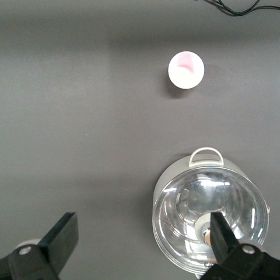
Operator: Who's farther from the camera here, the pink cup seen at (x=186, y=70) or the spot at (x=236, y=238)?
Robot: The pink cup seen at (x=186, y=70).
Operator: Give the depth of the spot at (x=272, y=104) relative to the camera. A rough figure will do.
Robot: 54 centimeters.
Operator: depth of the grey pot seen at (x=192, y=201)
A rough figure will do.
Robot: 57 centimeters.
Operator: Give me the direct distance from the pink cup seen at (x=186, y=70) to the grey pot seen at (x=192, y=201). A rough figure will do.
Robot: 33 centimeters.
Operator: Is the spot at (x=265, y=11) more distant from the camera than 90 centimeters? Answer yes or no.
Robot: No.
